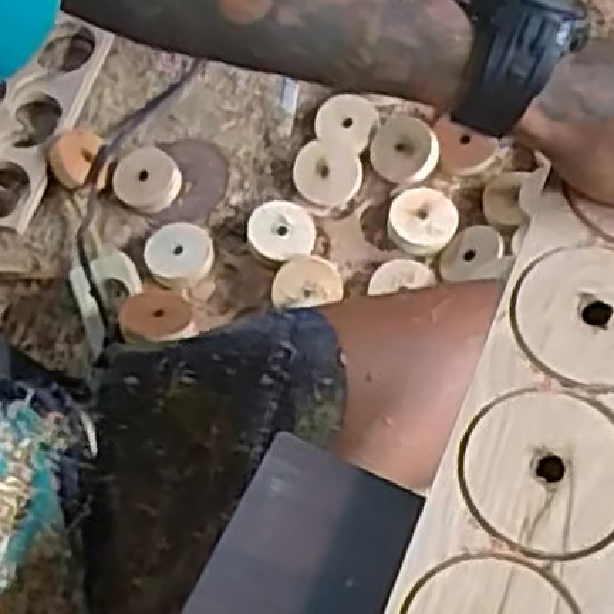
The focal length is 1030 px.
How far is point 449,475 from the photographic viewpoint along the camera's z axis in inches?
15.29

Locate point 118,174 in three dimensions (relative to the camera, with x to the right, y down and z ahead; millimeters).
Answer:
(-190, -134, 1041)

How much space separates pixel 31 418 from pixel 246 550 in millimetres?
169

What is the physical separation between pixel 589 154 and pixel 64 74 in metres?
0.796

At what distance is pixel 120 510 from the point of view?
518 mm

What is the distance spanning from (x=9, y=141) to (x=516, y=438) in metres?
0.786

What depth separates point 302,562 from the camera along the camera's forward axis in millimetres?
394

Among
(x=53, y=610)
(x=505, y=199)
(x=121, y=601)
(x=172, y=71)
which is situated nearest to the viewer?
(x=53, y=610)

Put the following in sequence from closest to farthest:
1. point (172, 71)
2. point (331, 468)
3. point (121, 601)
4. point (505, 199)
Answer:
1. point (331, 468)
2. point (121, 601)
3. point (505, 199)
4. point (172, 71)

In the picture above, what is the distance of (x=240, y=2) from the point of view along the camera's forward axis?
0.387 meters

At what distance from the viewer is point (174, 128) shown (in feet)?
3.561

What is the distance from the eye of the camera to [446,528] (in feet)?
1.240

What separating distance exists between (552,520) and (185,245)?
0.674 m

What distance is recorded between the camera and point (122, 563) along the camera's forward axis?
20.60 inches

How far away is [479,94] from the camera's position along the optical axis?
0.403m

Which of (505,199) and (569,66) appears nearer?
(569,66)

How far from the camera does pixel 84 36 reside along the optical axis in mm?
1129

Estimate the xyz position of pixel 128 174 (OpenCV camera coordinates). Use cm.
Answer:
(-18.0, -13.4, 104.4)

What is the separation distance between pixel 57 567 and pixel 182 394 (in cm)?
11.4

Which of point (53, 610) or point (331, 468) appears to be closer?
point (331, 468)

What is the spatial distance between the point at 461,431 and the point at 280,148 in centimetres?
68.7

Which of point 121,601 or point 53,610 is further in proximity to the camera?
point 121,601

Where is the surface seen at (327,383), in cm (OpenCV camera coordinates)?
(1.1, 4.1, 56.4)
